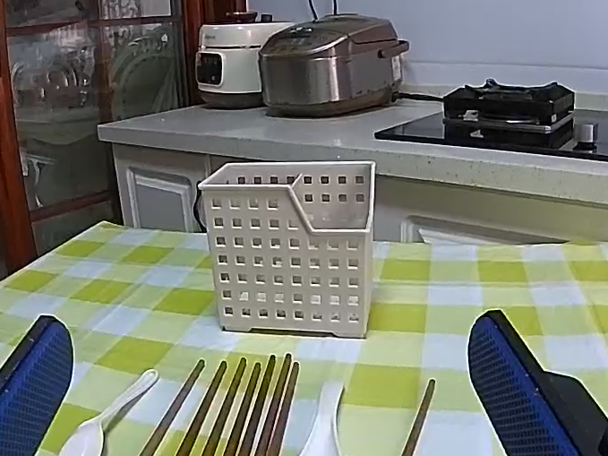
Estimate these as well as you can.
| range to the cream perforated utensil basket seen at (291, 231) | 47.0 cm |
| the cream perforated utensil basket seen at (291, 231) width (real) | 14.3 cm |
